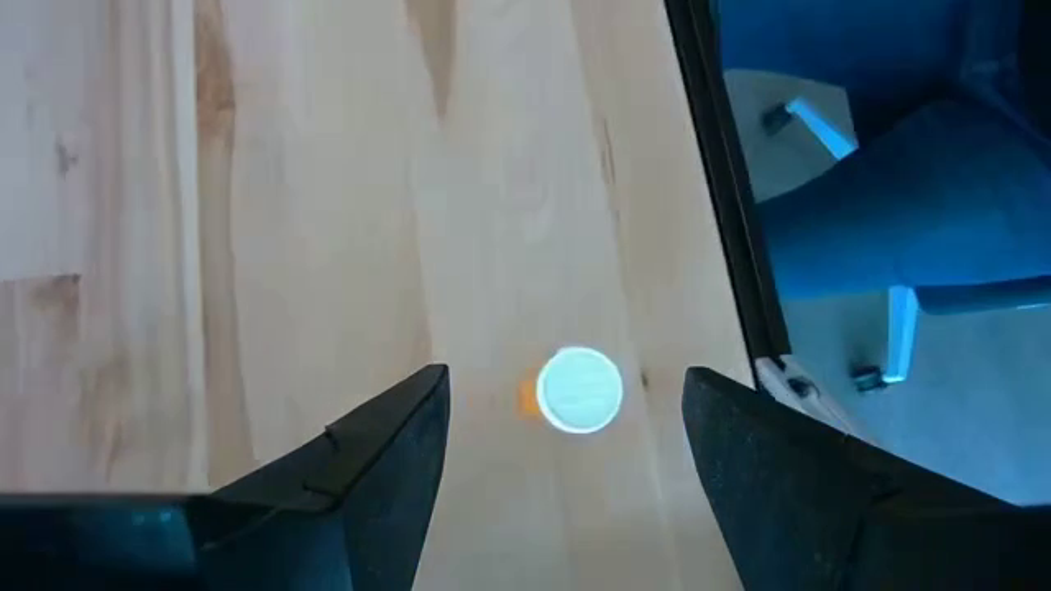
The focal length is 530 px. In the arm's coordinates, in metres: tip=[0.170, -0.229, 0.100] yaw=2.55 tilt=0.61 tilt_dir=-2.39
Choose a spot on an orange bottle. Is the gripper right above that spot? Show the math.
Orange bottle: at (580, 391)
Where the gripper would land: (508, 414)
Error right in the image ≈ 0.014 m
Error up in the image ≈ 0.004 m
Image right, in the arm's axes = (cos(yaw), sin(yaw)) = (cos(2.55), sin(2.55)) = (-0.830, 0.558)
Image up, in the arm's axes = (-sin(yaw), cos(yaw)) = (-0.558, -0.830)
Move = error right · image right + error up · image up = 0.014 · (-0.830, 0.558) + 0.004 · (-0.558, -0.830) = (-0.014, 0.004) m
Goal = tip + move = (0.170, -0.229) + (-0.014, 0.004) = (0.156, -0.225) m
Length of the move = √((-0.014)² + 0.004²) = 0.015 m
Lined up (within 0.02 m)? 0.015 < 0.02, so yes
